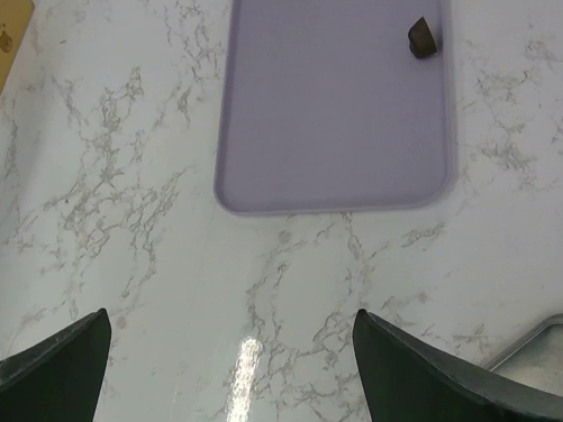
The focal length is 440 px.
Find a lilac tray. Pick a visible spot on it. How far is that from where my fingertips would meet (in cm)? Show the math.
Where the fingertips would meet: pixel (229, 324), depth: about 14.9 cm
Lilac tray: pixel (335, 126), depth: about 43.0 cm
Ahead = object depth - fingertip depth = 43.0 - 14.9 = 28.1 cm
Right of the fingertips: about 10.0 cm
Down from the fingertips: about -15.5 cm
Distance = sqrt(ahead^2 + right^2 + down^2) = sqrt(28.1^2 + 10.0^2 + (-15.5)^2) = 33.6 cm
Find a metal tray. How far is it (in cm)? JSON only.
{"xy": [553, 359], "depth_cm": 31.9}
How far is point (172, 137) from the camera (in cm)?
50.2
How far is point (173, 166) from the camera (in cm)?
49.1
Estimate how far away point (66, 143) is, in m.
0.561
